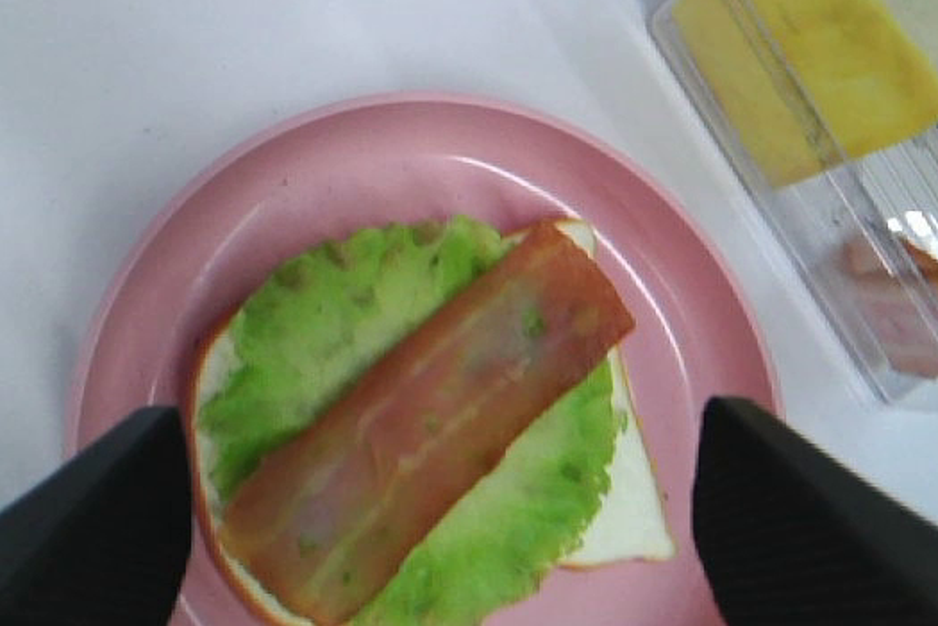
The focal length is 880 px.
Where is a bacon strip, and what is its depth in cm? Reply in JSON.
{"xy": [326, 521], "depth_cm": 22.7}
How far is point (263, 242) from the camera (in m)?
0.263
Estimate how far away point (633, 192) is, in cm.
27.9
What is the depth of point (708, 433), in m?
0.115
